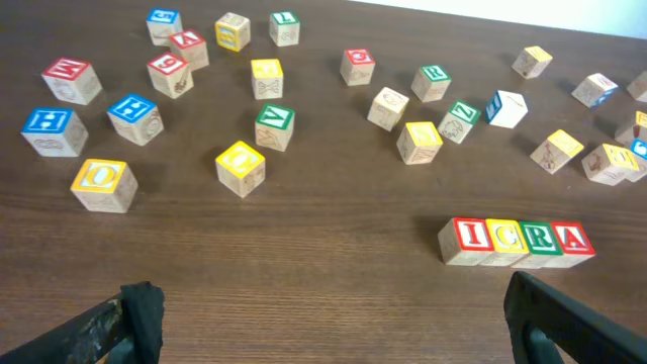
If I wanted my jaws lined up with the red-faced cube @ (71, 77), how far would I slide sideways in mm?
left: 240
Measure how far the red-faced cube @ (71, 77) sits above or below the gripper's centerline in the wrist view. Use mm.
up: 26
side-to-side offset of the yellow cube @ (239, 162) from fingertips
Use mm.
left: 70
Along the approach axis only, how far from the fingertips to the red-faced cube @ (71, 77) in mm? Just the number.
250
